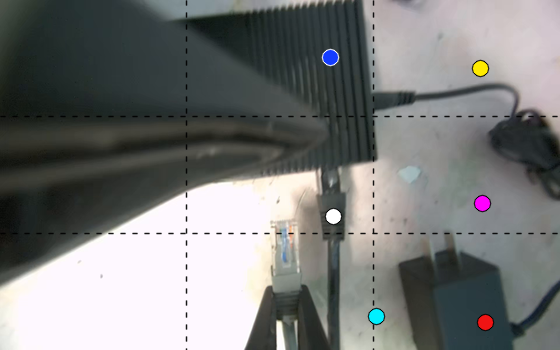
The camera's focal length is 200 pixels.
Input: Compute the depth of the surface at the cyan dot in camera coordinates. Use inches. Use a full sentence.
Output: From where the picture was taken, the surface at the cyan dot is about 4.5 inches away.
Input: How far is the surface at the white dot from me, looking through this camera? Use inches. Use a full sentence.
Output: The camera sees the surface at the white dot at a depth of 3.7 inches.
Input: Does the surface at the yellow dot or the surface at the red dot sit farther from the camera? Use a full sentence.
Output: Seen from the camera, of the surface at the yellow dot and the surface at the red dot the further one is the surface at the yellow dot.
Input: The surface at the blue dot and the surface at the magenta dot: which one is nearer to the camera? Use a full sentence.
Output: Of the two, the surface at the blue dot and the surface at the magenta dot, the one nearest the camera is the surface at the blue dot.
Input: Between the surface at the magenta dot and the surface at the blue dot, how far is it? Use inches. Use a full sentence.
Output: Between the surface at the blue dot and the surface at the magenta dot, the distance is 4.6 inches.
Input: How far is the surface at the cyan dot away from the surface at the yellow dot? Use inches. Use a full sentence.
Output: Taking depth into account, the surface at the cyan dot and the surface at the yellow dot are 5.7 inches apart.
